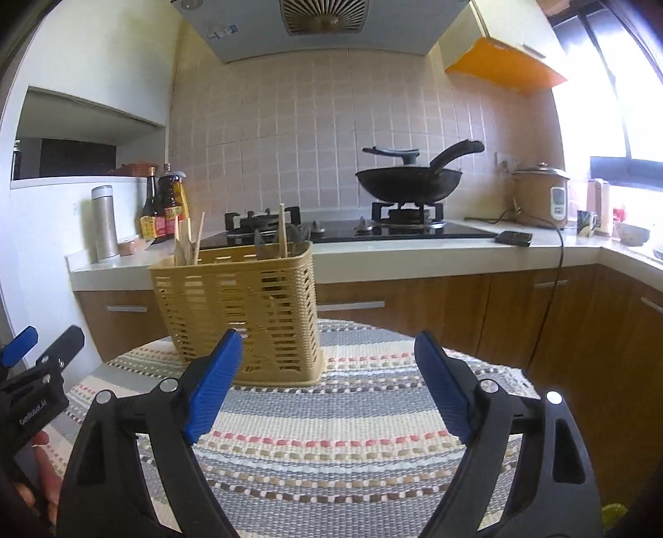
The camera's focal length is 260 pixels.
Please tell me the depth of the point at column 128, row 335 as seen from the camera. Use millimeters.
~452 millimeters
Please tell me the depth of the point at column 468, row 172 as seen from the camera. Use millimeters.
~924 millimeters
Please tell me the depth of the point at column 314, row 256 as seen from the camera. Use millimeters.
~397 millimeters
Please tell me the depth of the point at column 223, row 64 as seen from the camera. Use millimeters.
~774 millimeters
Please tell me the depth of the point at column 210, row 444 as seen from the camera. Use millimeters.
~176 millimeters
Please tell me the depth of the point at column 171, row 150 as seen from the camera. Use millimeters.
~872 millimeters
